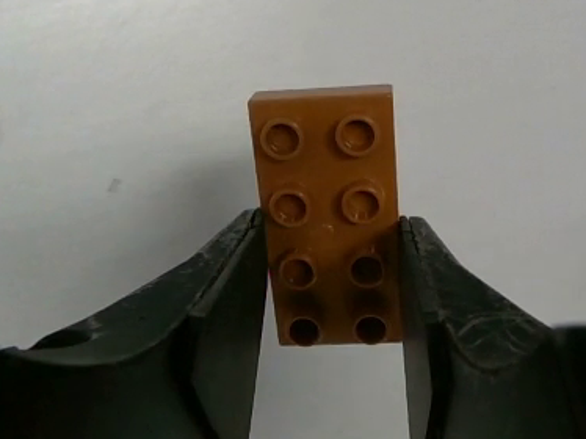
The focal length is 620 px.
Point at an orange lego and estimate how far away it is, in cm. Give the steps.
Pixel: (325, 141)
Edges: (264, 220), (399, 212)
Span in pixels = √((399 − 264)² + (220 − 212)²) = 135 px
Real span ≈ 3.0 cm
Distance from the camera = focal length × real span ÷ span in pixels = 620 × 3.0 ÷ 135 = 13.8 cm
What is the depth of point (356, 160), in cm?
13.6
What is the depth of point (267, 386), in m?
0.267
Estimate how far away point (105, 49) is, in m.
0.224
